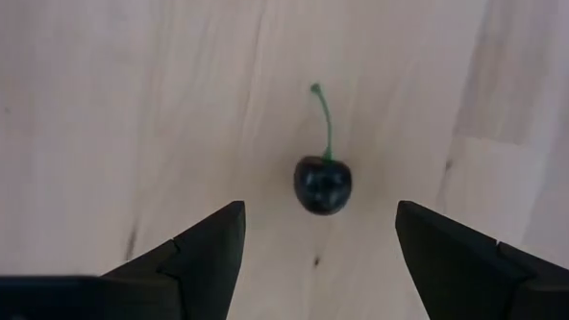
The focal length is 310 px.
* **depth margin the dark cherry at [322, 184] over pixel [417, 225] (centimetres):** 4.5
* **3D dist the dark cherry at [322, 184] to pixel [272, 171] (centimetres):** 3.4
* **pixel [475, 96] camera distance (centimetres):** 15.7
* **pixel [109, 162] distance to camera (centimetres):** 15.2
* **pixel [237, 139] distance from lens (centimetres):** 15.5
* **distance pixel [417, 225] to pixel [475, 96] (centimetres):** 10.5
